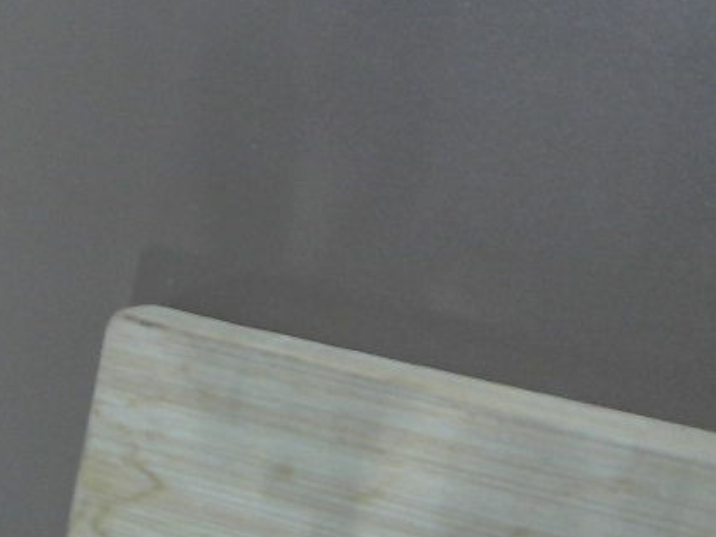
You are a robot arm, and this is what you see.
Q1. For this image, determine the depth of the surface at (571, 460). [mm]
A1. 151 mm.

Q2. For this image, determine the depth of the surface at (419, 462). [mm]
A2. 157 mm.

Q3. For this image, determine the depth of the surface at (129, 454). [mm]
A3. 168 mm.

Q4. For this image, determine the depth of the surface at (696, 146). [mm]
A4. 165 mm.

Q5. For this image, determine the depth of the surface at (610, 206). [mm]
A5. 169 mm.

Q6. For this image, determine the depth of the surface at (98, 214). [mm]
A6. 193 mm.

